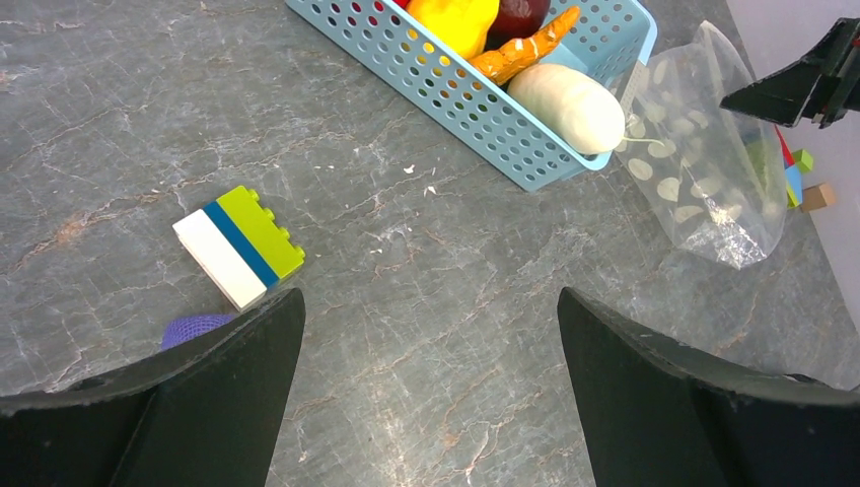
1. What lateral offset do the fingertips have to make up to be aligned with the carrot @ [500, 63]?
Right by 5.4 centimeters.
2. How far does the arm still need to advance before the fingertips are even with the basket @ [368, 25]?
25.5 centimeters.
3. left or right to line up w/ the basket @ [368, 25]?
Left.
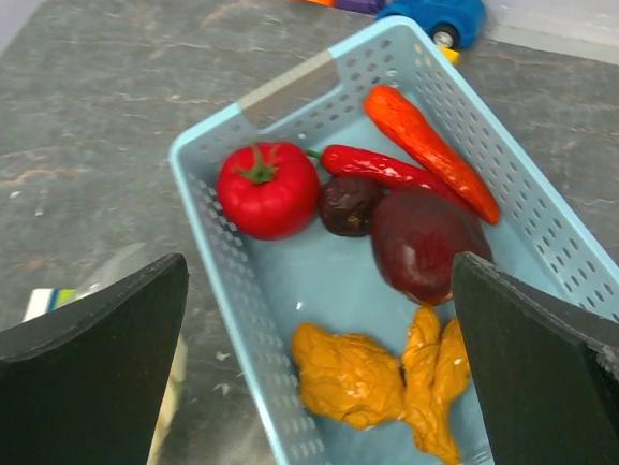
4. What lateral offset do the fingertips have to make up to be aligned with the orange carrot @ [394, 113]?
Right by 5.7 centimeters.
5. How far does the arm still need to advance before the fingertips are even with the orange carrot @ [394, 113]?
21.0 centimeters.
